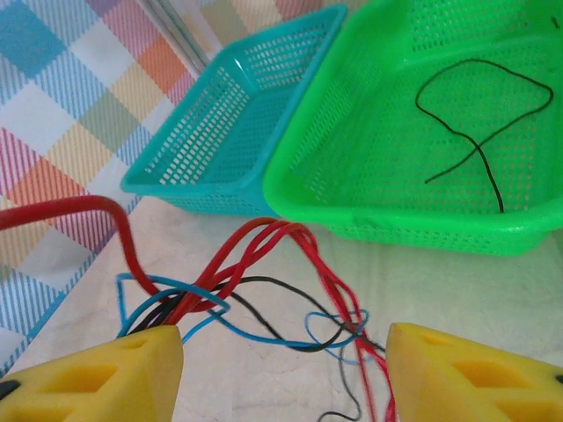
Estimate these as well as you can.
The spot at pixel (76, 91): more than 400 millimeters from the lens or not? Reply YES or NO. Answer: YES
What's the z-distance of the spot at pixel (560, 219) from the camera in mm? Answer: 189 millimeters
Could you figure out which of the spot at pixel (435, 337) and the spot at pixel (225, 144) is farther away? Answer: the spot at pixel (225, 144)
